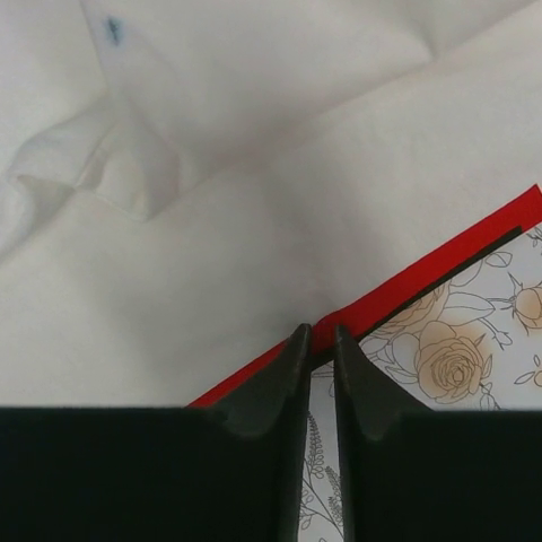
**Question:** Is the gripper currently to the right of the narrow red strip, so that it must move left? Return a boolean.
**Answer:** False

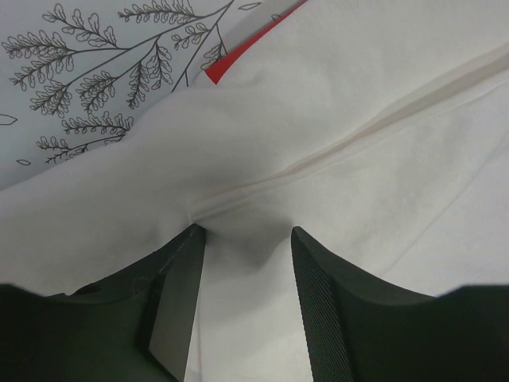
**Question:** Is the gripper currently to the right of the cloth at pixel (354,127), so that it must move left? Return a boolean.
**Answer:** False

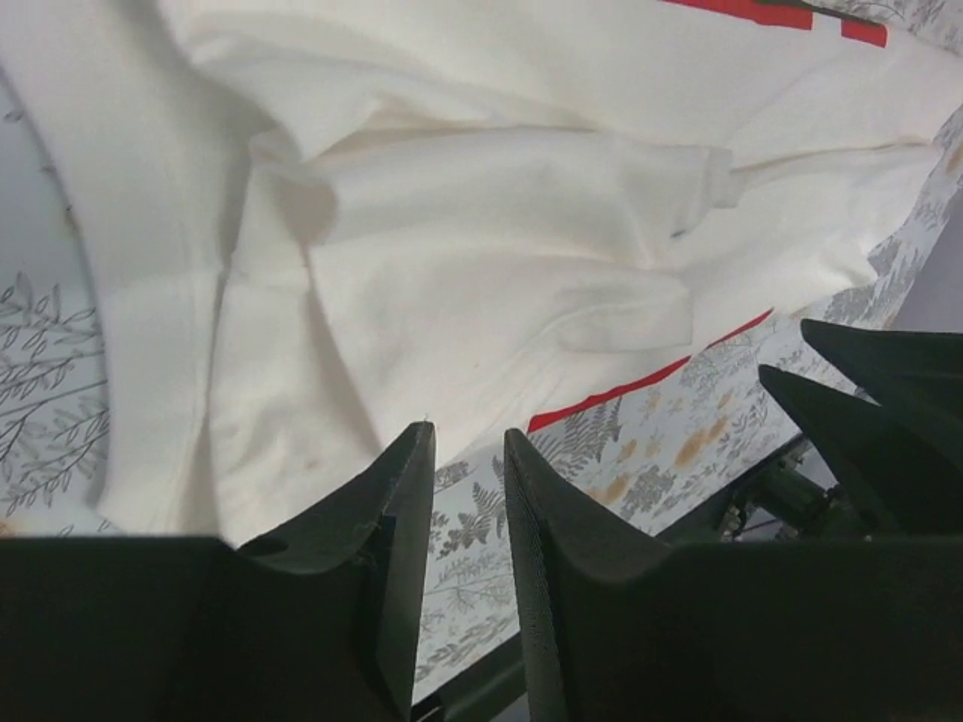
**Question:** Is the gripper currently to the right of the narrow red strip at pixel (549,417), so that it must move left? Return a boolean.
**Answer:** False

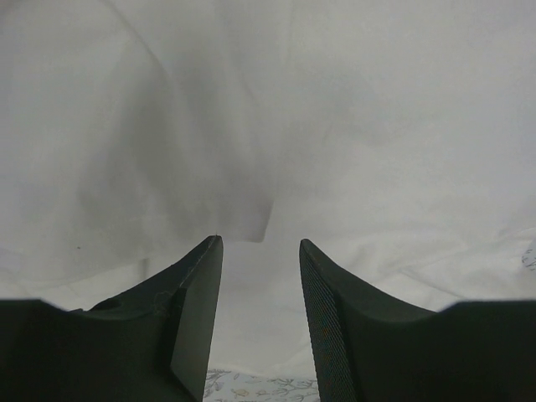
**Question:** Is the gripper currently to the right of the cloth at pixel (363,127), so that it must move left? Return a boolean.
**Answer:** False

